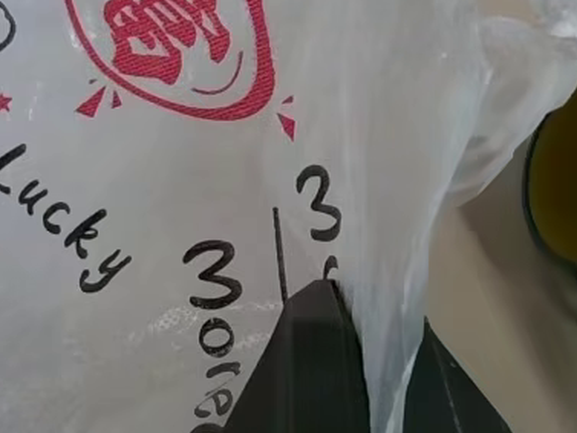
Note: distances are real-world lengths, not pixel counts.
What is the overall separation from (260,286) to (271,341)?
5.1 centimetres

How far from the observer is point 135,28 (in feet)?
0.540

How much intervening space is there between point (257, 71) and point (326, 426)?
0.110m

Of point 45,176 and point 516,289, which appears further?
point 516,289

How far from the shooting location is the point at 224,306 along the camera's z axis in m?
0.127

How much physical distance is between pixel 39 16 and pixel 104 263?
0.078m

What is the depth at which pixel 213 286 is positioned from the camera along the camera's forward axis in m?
0.130

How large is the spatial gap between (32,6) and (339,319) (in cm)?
14.2

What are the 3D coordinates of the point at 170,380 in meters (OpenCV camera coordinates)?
(-0.025, 0.034, 0.125)

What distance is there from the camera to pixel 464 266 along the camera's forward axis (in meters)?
0.222

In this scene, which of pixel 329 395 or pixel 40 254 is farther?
pixel 40 254

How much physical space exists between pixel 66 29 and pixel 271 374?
13.4 centimetres

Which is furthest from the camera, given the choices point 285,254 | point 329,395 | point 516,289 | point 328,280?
point 516,289

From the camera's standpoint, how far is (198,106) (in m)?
0.156

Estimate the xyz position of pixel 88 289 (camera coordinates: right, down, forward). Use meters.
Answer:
(-0.046, 0.017, 0.137)

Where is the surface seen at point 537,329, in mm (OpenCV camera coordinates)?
(91, 41, 216)

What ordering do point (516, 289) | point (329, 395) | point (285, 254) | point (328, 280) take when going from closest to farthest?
point (329, 395), point (328, 280), point (285, 254), point (516, 289)

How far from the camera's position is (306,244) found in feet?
0.369

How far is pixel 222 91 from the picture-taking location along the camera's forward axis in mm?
156

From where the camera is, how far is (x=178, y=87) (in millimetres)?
159

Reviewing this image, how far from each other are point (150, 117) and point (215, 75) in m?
0.020

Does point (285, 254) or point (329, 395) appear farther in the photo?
point (285, 254)

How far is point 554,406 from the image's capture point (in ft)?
0.661
